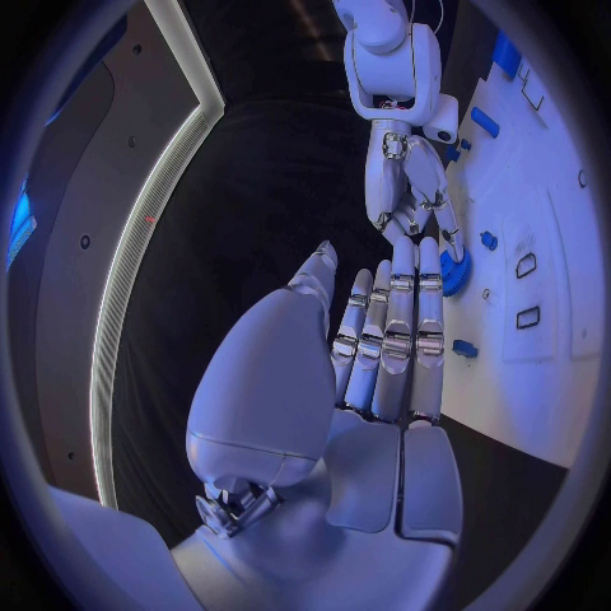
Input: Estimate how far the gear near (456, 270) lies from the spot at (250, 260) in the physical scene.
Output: Approx. 0.639 m
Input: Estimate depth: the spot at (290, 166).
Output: Approx. 0.699 m
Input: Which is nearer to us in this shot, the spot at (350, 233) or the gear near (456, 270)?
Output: The gear near (456, 270)
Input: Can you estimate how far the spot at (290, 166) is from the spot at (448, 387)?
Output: Approx. 0.843 m
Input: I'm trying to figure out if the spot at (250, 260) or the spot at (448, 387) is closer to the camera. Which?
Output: The spot at (448, 387)
